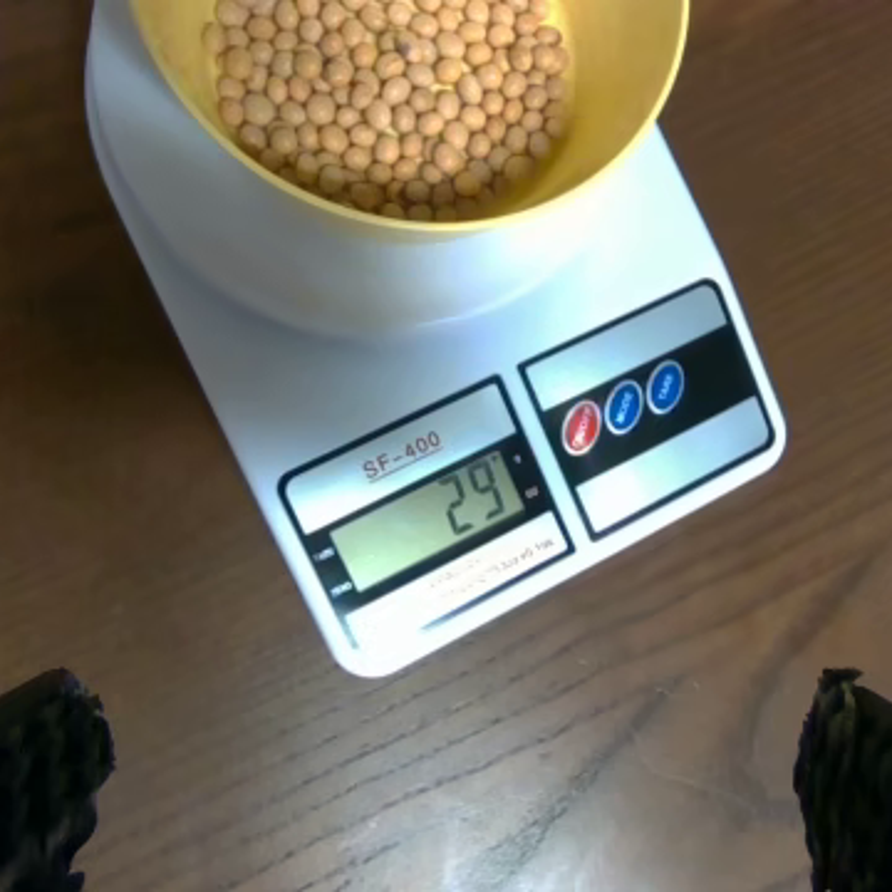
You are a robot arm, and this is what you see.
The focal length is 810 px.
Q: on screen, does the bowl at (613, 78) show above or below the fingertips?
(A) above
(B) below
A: (A)
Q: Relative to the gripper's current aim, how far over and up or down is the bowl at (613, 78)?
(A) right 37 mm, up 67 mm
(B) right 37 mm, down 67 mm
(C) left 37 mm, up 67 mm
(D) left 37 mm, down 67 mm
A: (A)
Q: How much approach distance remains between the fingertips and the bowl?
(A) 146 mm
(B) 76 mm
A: (A)
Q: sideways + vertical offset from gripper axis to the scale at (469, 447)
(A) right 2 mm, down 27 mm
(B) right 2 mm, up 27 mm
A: (A)
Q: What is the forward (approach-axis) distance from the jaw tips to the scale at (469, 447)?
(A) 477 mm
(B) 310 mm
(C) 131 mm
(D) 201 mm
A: (C)
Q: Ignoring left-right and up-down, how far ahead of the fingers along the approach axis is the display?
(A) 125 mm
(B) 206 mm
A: (A)
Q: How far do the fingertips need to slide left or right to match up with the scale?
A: right 2 mm
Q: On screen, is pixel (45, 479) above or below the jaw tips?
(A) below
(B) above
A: (B)
